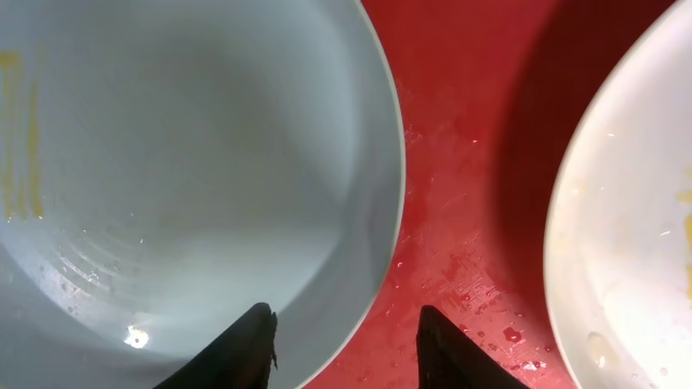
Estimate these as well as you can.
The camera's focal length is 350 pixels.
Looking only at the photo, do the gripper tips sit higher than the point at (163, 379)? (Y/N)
Y

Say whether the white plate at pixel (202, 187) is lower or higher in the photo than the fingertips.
Higher

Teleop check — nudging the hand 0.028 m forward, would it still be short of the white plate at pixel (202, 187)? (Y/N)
Y

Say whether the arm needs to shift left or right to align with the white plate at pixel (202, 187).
Left

